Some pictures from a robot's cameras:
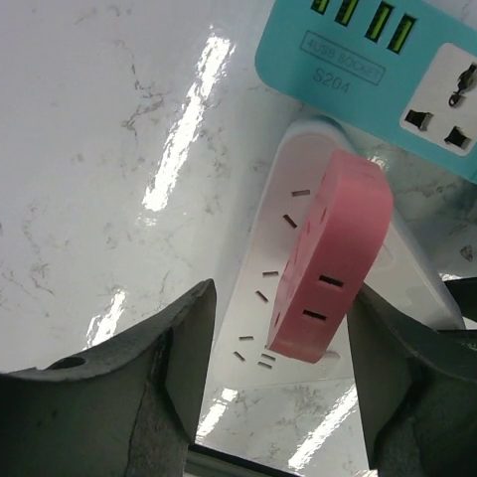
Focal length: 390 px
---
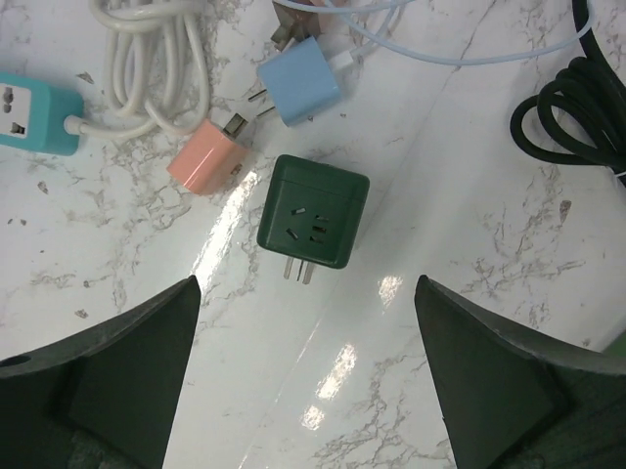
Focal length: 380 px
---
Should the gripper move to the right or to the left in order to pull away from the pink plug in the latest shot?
right
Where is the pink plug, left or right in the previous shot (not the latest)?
right
